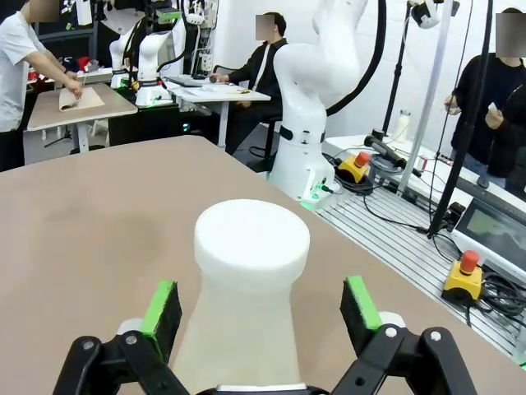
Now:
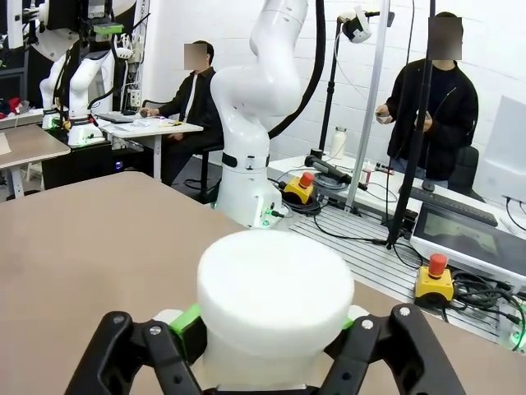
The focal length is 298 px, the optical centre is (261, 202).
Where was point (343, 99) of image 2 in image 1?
[409, 83]
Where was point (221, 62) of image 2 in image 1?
[293, 33]
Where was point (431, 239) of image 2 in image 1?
[472, 235]
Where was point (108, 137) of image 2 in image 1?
[176, 99]
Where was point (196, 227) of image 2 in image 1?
[244, 192]
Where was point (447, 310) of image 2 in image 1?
[472, 309]
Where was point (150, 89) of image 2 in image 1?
[223, 54]
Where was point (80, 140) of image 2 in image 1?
[147, 101]
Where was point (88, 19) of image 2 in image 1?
[151, 3]
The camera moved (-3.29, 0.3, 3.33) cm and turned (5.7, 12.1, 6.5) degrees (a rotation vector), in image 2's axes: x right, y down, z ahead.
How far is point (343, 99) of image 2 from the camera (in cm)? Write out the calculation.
Same point in image 1: (409, 83)
Lens distortion: too large to triangulate
Estimated depth ≈ 243.2 cm
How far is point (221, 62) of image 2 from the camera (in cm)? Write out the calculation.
Same point in image 1: (293, 33)
Lens distortion: too large to triangulate
Estimated depth ≈ 311.1 cm
